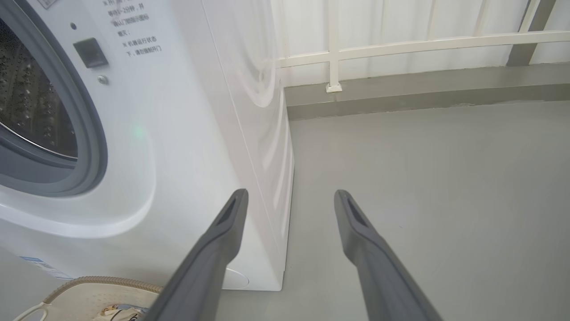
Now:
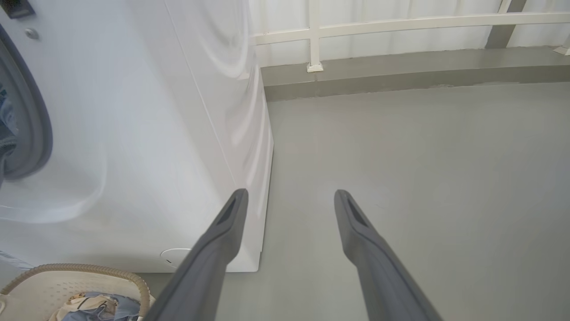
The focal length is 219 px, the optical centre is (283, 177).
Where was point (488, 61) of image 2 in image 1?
[511, 79]
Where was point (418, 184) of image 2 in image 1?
[442, 205]
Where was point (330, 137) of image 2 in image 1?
[350, 156]
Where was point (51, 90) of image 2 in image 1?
[112, 123]
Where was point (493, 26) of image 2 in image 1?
[514, 45]
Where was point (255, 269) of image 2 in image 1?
[279, 288]
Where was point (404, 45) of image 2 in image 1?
[422, 64]
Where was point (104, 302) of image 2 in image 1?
[135, 315]
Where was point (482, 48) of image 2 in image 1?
[504, 65]
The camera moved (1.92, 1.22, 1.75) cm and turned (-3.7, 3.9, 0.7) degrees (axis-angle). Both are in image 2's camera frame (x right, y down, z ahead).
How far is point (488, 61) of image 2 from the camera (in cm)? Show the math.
Same point in image 1: (511, 79)
Lens distortion: too large to triangulate
Estimated depth ≈ 89.1 cm
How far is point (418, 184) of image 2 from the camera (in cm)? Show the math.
Same point in image 1: (442, 205)
Lens distortion: small
Corrected for the turn = (442, 205) rotated by (3.7, -3.9, -0.7) degrees = (420, 188)
Parallax in y = 188 − 184 = 4 px, too small to triangulate
Estimated depth ≈ 57.1 cm
